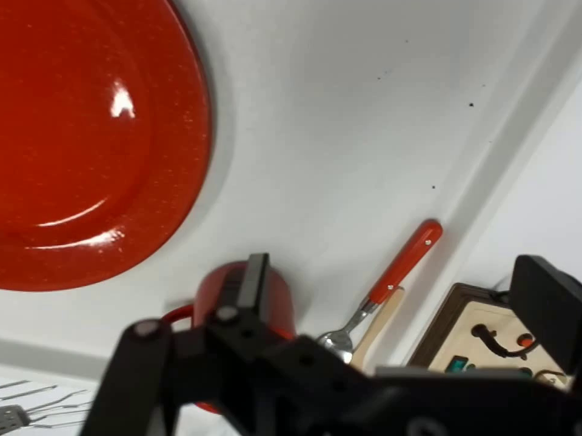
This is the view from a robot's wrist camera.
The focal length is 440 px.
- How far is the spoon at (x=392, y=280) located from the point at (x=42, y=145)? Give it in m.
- I get 0.274 m.
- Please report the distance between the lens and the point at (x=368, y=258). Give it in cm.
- 36.7 cm.
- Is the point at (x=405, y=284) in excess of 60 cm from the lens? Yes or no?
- No.
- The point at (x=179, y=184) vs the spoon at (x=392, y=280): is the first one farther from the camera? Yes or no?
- No.
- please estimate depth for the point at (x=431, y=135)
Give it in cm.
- That's 32.1 cm.
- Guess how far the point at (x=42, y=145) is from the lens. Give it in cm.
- Approximately 30.0 cm.
